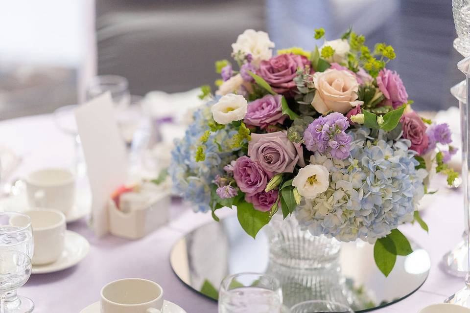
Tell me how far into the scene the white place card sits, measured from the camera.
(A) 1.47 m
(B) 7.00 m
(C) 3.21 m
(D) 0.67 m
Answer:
A
